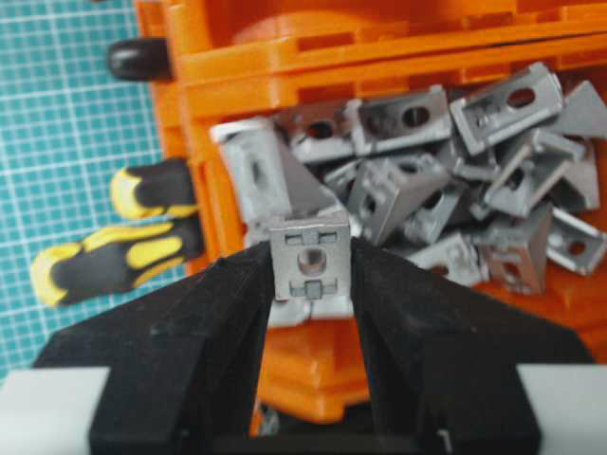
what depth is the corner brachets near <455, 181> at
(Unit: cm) Around 23.3 cm.
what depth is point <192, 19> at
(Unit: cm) Around 20.3 cm.
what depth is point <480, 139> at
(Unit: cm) Around 21.5 cm.
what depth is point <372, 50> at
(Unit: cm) Around 18.6 cm.
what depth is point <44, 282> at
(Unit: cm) Around 26.8 cm.
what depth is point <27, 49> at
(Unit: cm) Around 40.1 cm.
